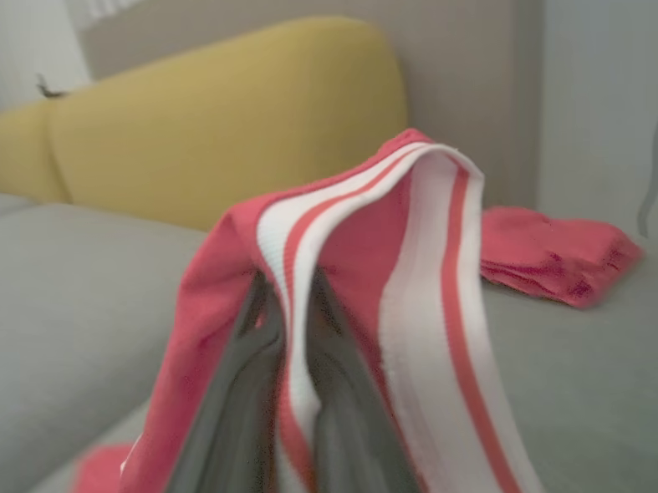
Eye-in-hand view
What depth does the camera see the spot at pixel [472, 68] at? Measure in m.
0.740 m.
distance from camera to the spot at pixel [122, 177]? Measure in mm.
The spot at pixel [122, 177] sits about 1027 mm away.
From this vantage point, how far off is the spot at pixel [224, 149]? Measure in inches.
Maybe 29.2 in.
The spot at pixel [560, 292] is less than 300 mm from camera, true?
no
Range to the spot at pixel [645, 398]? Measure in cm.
I'd estimate 26.7 cm.
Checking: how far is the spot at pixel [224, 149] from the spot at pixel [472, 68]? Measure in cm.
Roughly 46.6 cm.
